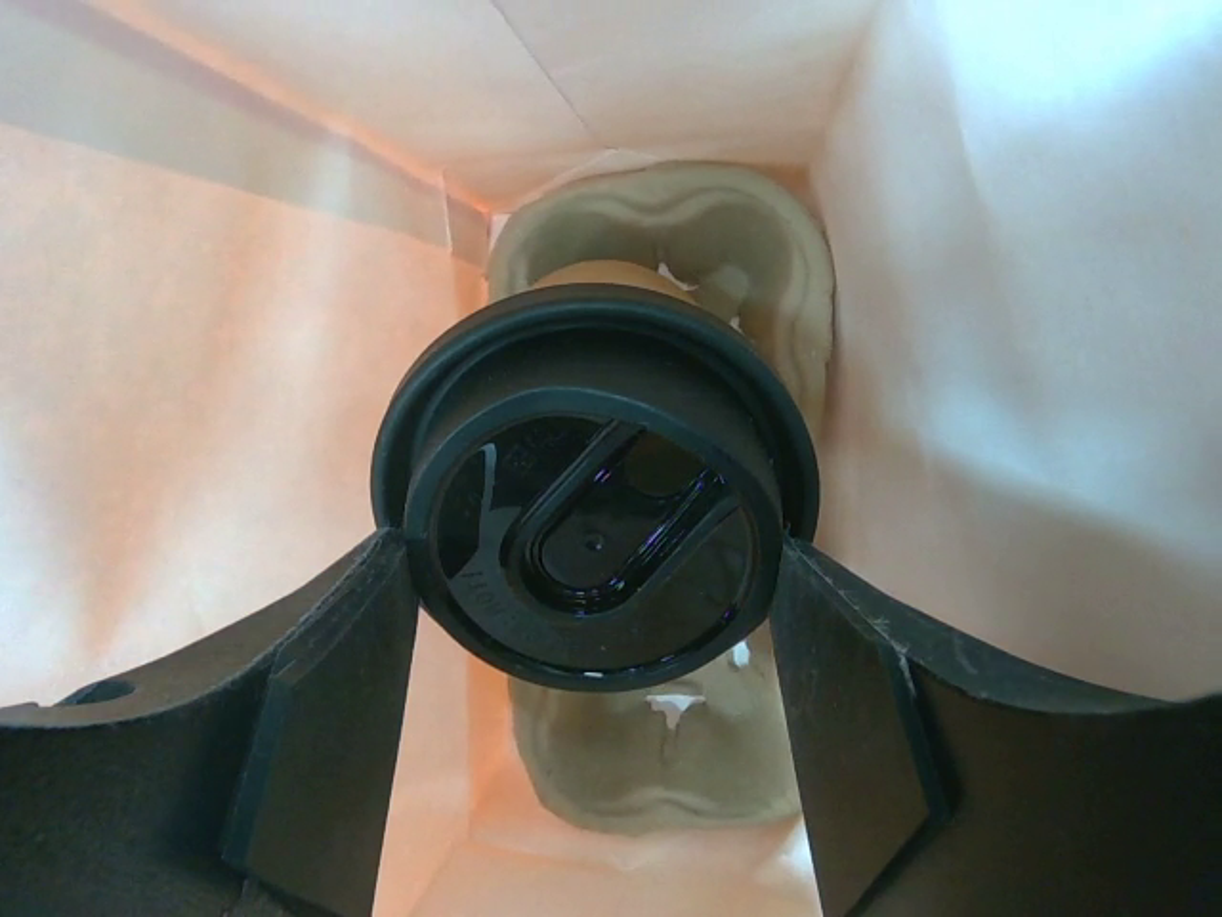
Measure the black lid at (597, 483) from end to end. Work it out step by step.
True size ≈ 7.6 cm
Endpoints: (416, 585), (779, 382)
Size in pixels = √((779 − 416)² + (585 − 382)²) = 416 px
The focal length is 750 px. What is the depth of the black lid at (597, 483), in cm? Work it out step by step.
Distance from the camera = focal length × true size / size in pixels = 750 × 7.6 / 416 = 13.7 cm
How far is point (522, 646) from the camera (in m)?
0.145
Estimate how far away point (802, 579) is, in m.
0.126
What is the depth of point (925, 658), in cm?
8.6
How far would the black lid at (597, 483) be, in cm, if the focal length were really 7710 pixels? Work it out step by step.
Distance from the camera = focal length × true size / size in pixels = 7710 × 7.6 / 416 = 140.9 cm
